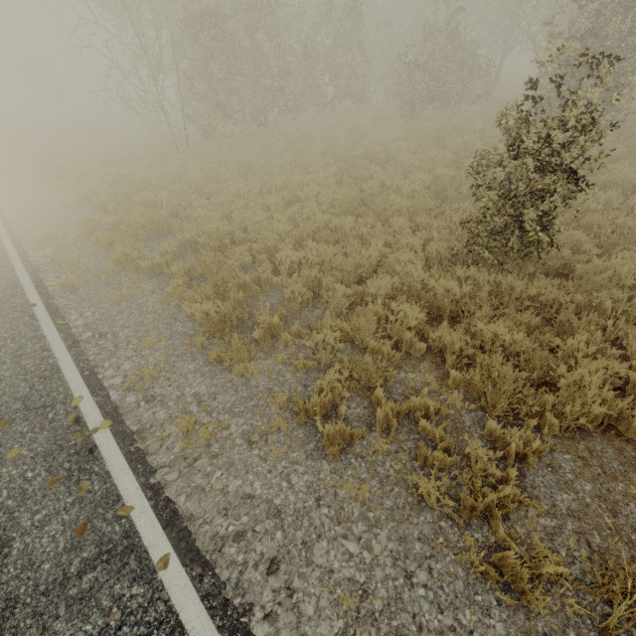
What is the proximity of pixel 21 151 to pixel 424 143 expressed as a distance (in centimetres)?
2199

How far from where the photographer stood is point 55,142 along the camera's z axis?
734 inches

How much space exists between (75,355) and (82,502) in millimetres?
2597

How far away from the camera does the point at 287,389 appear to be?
14.1 feet

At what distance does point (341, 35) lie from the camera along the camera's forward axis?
16500 mm

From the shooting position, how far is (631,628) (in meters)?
2.29

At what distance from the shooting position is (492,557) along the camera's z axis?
8.83ft

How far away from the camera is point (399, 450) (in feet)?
11.6

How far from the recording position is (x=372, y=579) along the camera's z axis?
2.70 meters

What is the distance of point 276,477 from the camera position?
134 inches

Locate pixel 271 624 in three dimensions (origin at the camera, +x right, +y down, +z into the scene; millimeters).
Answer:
(-367, 2435, 2525)

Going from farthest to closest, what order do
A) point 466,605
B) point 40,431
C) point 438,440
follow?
point 40,431 > point 438,440 > point 466,605

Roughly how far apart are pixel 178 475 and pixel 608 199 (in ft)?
33.4

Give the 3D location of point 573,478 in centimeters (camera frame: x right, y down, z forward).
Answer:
(256, 161, 318)

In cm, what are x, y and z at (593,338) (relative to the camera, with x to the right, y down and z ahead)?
(380, 28, 438)

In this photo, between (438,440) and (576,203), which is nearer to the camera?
(438,440)

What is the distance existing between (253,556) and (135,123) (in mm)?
27640

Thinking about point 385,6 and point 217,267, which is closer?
point 217,267

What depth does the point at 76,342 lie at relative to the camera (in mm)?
5285

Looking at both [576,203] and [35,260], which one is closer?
[576,203]

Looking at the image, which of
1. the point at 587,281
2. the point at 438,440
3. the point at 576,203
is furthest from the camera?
the point at 576,203

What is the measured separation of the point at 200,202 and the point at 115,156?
785 centimetres
